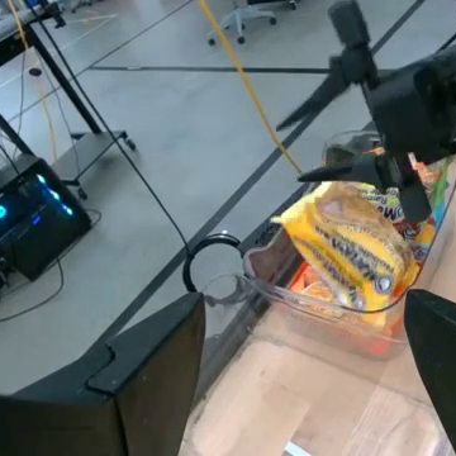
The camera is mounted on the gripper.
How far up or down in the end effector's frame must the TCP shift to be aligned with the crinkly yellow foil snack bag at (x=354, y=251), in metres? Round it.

Move 0.10 metres down.

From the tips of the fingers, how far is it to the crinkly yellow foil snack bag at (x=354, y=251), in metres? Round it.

Close to 0.30 metres.

